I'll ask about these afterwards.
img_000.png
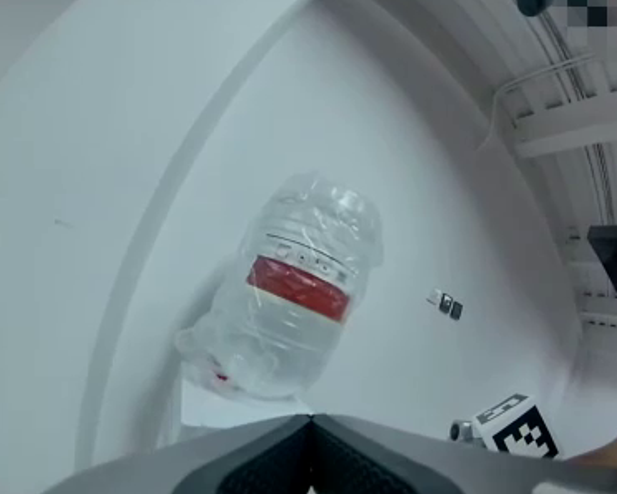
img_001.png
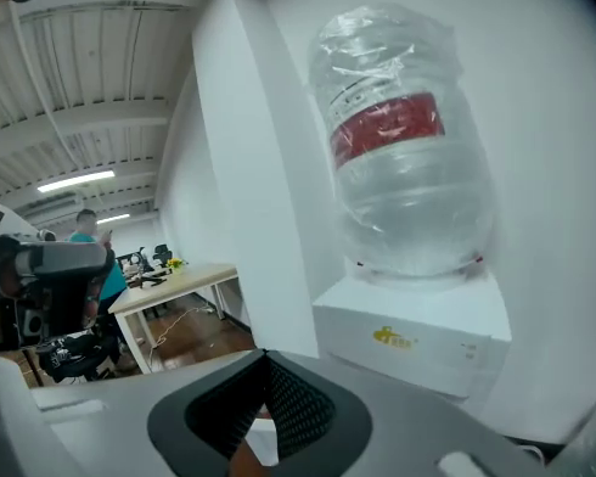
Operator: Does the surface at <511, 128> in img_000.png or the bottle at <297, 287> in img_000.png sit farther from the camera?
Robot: The farther one is the surface at <511, 128> in img_000.png.
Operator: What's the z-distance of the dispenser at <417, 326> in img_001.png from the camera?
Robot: 20.0 cm or so.
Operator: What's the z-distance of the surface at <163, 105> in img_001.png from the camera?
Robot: It's about 185.5 cm away.
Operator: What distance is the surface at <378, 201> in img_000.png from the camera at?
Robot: Its depth is about 111.3 cm.
